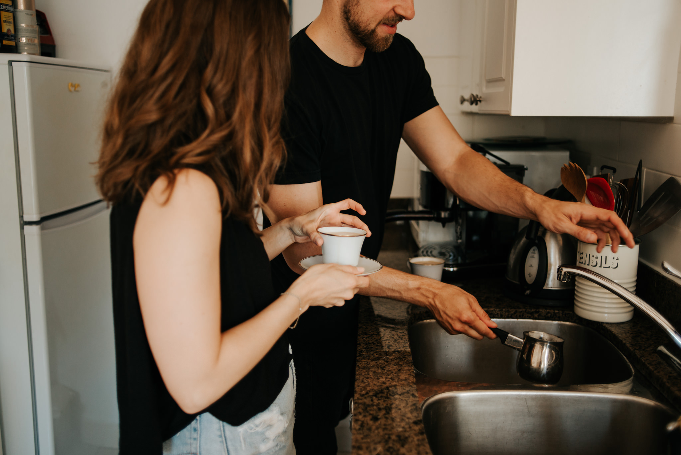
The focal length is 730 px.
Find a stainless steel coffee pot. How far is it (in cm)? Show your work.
Position in the image: (536, 354)
Opposite edges: (497, 327), (562, 375)
Span in pixels = √((562 − 497)² + (375 − 327)²) = 81 px
Real span ≈ 14.5 cm
Depth = focal length × real span / span in pixels = 730 × 14.5 / 81 = 130.7 cm
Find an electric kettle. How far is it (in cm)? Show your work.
Position in the image: (541, 264)
Opposite edges: (534, 304), (555, 190)
Span in pixels = √((555 − 534)² + (304 − 190)²) = 116 px
Real span ≈ 25.0 cm
Depth = focal length × real span / span in pixels = 730 × 25.0 / 116 = 157.3 cm
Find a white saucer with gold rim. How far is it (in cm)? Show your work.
Position in the image: (362, 263)
Opposite edges: (299, 262), (382, 267)
Span in pixels = √((382 − 299)² + (267 − 262)²) = 83 px
Real span ≈ 13.9 cm
Depth = focal length × real span / span in pixels = 730 × 13.9 / 83 = 122.3 cm
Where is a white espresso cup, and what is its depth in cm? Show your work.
Position in the image: (342, 245)
Opposite edges: (321, 245), (363, 242)
Span in pixels = √((363 − 321)² + (245 − 242)²) = 42 px
Real span ≈ 6.7 cm
Depth = focal length × real span / span in pixels = 730 × 6.7 / 42 = 116.5 cm
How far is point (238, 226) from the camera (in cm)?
105.6
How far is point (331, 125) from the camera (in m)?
1.486
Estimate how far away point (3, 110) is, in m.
1.877
